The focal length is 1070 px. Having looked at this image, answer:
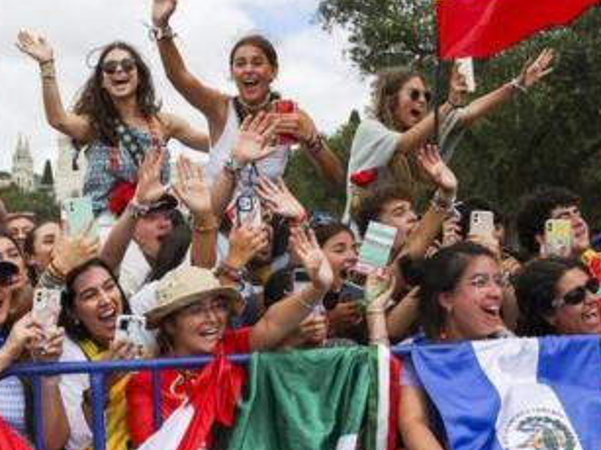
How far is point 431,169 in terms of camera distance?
18.0 feet

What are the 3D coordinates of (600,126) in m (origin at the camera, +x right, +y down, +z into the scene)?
(6.51, -2.17, 24.20)

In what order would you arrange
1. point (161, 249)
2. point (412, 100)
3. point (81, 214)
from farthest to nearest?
1. point (412, 100)
2. point (161, 249)
3. point (81, 214)

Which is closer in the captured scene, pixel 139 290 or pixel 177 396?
pixel 177 396

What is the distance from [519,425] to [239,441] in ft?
3.26

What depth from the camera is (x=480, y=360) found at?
4.00 meters

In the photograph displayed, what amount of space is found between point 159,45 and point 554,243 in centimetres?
241

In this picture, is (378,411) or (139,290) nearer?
(378,411)

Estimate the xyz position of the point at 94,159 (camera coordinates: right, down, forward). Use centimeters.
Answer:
(-119, -38, 610)

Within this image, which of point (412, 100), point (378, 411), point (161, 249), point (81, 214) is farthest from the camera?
point (412, 100)

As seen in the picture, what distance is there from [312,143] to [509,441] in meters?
2.50

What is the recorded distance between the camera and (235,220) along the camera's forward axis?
217 inches

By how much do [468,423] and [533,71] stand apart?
3.27m

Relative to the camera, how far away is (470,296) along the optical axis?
4344 millimetres

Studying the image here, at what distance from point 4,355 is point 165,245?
2.01 m

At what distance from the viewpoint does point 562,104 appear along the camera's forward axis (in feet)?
77.5

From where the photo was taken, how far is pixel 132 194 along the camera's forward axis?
6.04m

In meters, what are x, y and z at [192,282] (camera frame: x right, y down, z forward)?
(-0.42, 0.23, 4.19)

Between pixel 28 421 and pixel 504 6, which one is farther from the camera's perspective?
pixel 504 6

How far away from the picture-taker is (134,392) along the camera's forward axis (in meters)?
3.93

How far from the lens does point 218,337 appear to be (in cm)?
421

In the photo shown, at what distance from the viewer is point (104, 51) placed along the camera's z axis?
613cm

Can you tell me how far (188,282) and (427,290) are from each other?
3.31 ft
